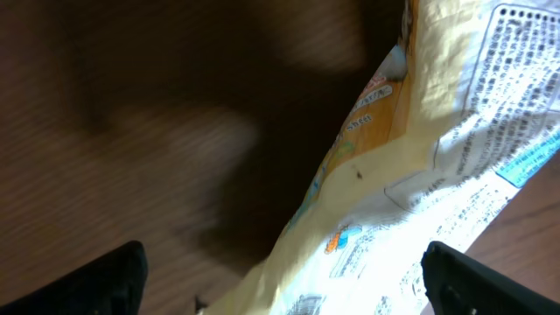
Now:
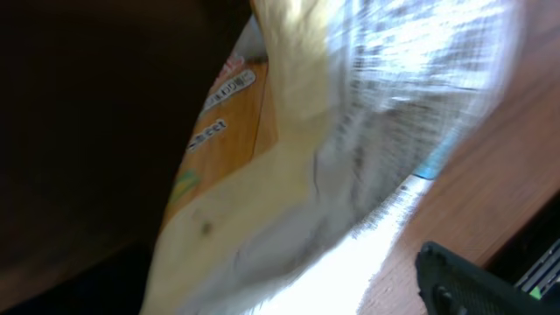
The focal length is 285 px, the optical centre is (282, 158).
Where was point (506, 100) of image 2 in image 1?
out of view
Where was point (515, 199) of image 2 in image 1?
out of view
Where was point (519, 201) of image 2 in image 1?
out of view
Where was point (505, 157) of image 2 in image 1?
out of view
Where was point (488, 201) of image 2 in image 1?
out of view
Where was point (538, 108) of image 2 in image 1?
out of view
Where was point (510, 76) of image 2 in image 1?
out of view
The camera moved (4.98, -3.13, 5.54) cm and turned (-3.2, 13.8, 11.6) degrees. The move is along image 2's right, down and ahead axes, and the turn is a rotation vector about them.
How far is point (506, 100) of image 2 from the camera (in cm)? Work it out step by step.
In image 1: out of view, so can't triangulate
Depth by eye ≈ 18.5 cm
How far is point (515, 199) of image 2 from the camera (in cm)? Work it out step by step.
In image 1: out of view, so can't triangulate
Depth by eye ≈ 22.6 cm
